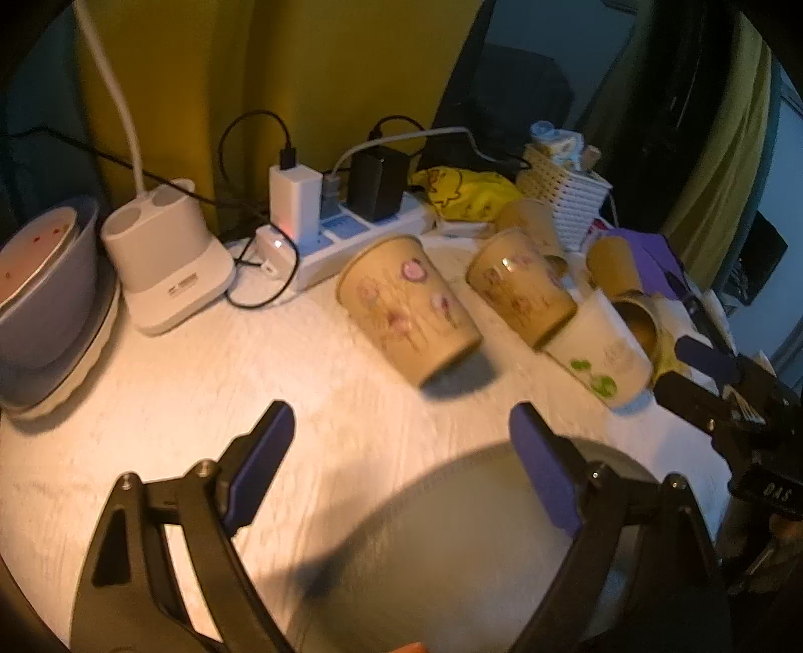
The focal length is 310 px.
> An arrow in the image starts at the white cup seen at (597, 347) and ends at the brown paper cup seen at (391, 289). Ignoring vertical movement, which way does it point, left or right?
left
> Once the photo is flipped left to right, which side of the frame holds the white cup seen at (597, 347), right or left?
left
